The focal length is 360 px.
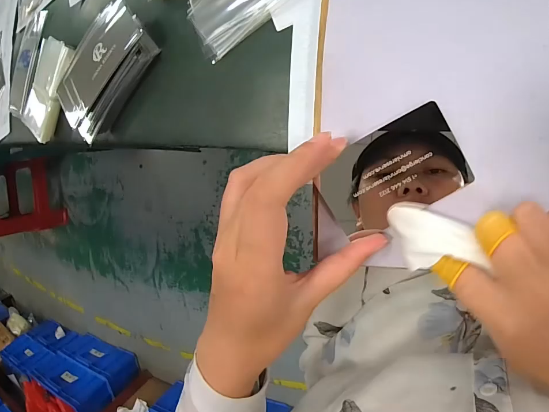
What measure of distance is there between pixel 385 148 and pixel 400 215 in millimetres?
245

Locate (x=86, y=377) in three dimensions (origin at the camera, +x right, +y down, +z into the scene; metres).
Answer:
(-0.809, 0.640, 1.160)

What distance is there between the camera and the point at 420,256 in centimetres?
17.9

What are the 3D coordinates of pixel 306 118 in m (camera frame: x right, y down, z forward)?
(0.019, -0.057, 0.227)

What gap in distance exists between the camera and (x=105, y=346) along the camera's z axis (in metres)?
1.514

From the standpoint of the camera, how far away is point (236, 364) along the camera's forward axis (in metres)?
0.206

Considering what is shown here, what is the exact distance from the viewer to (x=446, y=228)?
17.4 cm

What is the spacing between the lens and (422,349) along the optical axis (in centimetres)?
27.5

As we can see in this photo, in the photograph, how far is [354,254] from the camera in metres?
0.199

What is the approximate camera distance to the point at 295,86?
0.226m

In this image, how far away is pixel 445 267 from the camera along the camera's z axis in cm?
17.0

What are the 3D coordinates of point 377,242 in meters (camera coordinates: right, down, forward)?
(0.060, 0.021, 0.201)

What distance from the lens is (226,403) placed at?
0.729 ft
